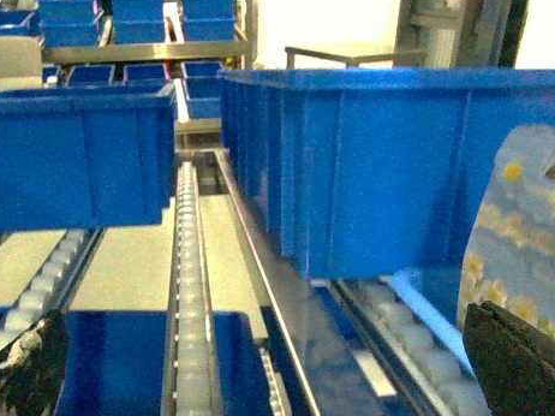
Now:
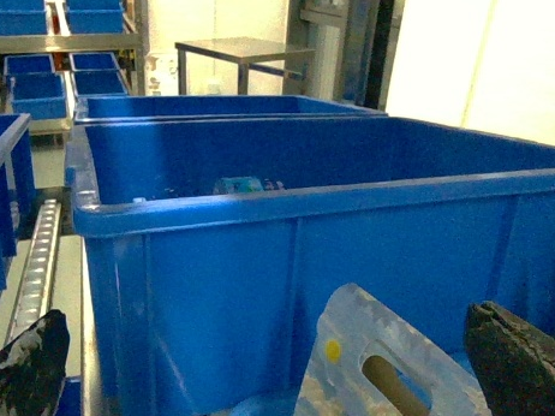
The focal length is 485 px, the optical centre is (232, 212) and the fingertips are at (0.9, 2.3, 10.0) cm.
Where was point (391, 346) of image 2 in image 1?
out of view
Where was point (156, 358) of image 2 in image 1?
[338, 211]
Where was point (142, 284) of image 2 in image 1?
[332, 138]
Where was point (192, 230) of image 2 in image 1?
[379, 92]
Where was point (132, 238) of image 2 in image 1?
[328, 96]
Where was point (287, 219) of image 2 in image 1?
[459, 90]
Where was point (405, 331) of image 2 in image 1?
out of view
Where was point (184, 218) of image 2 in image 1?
[373, 81]
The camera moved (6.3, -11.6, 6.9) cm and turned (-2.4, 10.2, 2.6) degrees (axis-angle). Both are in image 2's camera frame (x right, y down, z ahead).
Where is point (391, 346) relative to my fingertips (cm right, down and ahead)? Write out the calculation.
Same point in image 1: out of view, so can't triangulate
Depth ≈ 22.0 cm
Right of the camera = (x - centre x) · depth / focal length = (391 - 232) · 22.0 / 485 = 7.2 cm
Down from the camera = (y - centre y) · depth / focal length = (346 - 212) · 22.0 / 485 = 6.1 cm
Offset = (right, down, depth) - fingertips = (7.2, 6.1, 22.0) - (0.9, 2.3, 10.0) = (6.3, 3.8, 12.0) cm
If I closed now, would that point be between the fingertips? no
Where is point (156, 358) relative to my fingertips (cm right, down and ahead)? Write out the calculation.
Same point in image 1: (338, 211)
Lens distortion: small
With the camera's turn undone = (338, 211) rotated by (2.4, -10.2, -2.6) degrees = (250, 188)
Shift in y = 188 - 358 = -170 px
Pixels from centre = 188 - 212 = -24 px
Depth = (focal length · move down - pixels from centre · move ahead) / shift = (485 · (-11.6) - (-24) · 6.9) / (-170) = (-5626 - (-165.6)) / (-170) = -5460.4 / (-170) = 32.1 cm
Right of the camera = (x - centre x) · depth / focal length = (156 - 232) · 32.1 / 485 = -5.0 cm
Down from the camera = (y - centre y) · depth / focal length = (358 - 212) · 32.1 / 485 = 9.7 cm
Offset = (right, down, depth) - fingertips = (-5.0, 9.7, 32.1) - (0.9, 2.3, 10.0) = (-5.9, 7.4, 22.1) cm
If I closed now, would that point be between the fingertips? no
